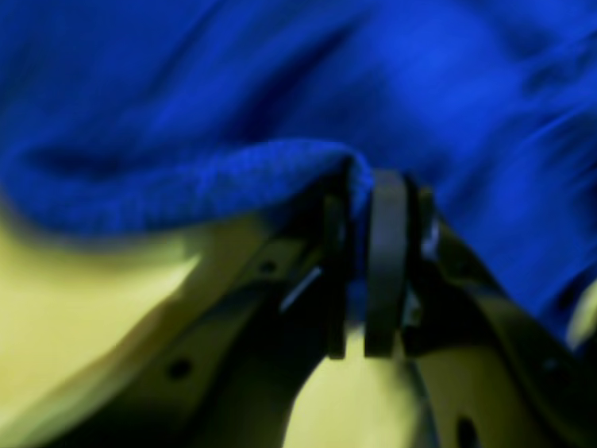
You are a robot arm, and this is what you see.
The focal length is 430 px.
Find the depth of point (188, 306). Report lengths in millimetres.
Estimated at 131 mm.

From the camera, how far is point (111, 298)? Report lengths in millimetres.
Roughly 123 mm from the viewpoint.

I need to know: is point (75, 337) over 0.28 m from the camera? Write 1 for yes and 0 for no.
0

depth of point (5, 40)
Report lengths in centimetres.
I'd say 10.6 cm.

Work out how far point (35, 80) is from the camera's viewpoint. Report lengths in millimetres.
Point (35, 80) sits about 108 mm away.

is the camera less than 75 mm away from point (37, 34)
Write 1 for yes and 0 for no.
0

